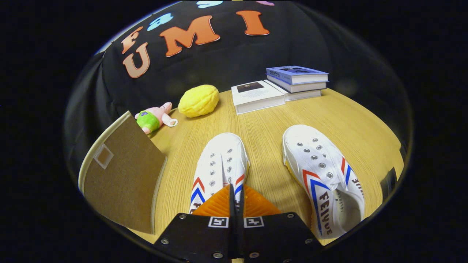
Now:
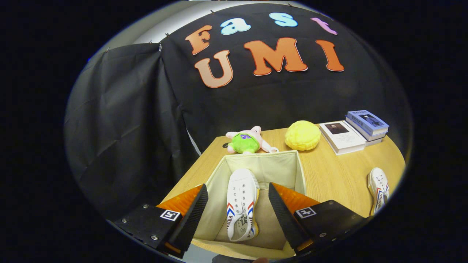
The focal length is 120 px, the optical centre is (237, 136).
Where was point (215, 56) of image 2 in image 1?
[136, 50]
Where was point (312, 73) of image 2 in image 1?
[226, 41]
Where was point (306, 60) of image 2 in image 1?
[219, 30]
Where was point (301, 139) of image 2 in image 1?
[186, 103]
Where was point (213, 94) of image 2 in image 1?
[138, 82]
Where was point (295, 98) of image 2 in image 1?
[207, 68]
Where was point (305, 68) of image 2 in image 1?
[218, 37]
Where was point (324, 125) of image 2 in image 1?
[237, 86]
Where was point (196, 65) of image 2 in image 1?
[123, 62]
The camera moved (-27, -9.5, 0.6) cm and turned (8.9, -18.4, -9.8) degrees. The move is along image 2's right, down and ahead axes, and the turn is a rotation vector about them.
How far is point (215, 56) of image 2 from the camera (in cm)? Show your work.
In image 1: (136, 50)
Lens distortion: too large to triangulate
Depth ≈ 64.9 cm
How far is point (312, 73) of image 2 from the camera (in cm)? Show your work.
In image 1: (226, 41)
Lens distortion: too large to triangulate
Depth ≈ 54.4 cm
